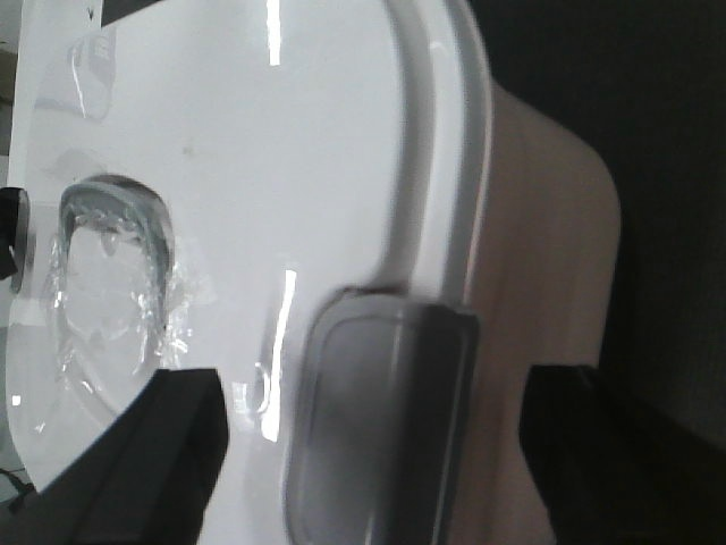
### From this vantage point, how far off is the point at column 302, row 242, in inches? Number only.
4.9

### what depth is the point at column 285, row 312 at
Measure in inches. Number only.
5.1

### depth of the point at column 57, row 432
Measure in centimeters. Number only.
24.4

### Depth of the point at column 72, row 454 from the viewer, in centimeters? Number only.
22.9

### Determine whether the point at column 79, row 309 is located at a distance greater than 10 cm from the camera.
Yes.

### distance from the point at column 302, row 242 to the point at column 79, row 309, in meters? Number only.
0.152

